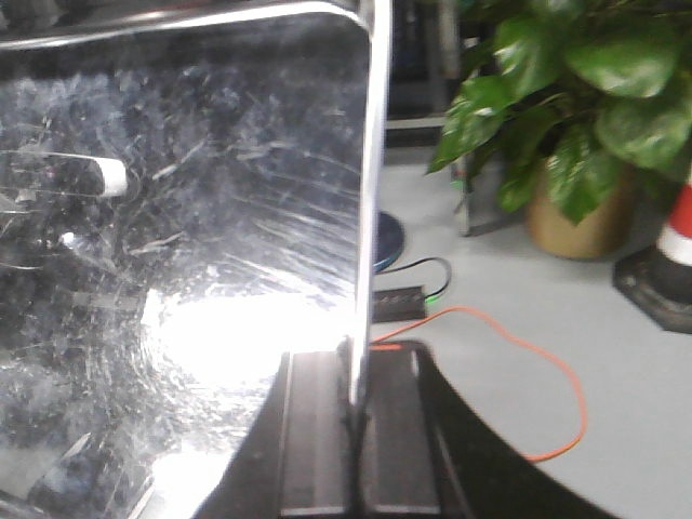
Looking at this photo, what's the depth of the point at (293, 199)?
17.9cm
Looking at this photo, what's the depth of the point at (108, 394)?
20.8cm
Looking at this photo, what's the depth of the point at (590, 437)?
100.6cm
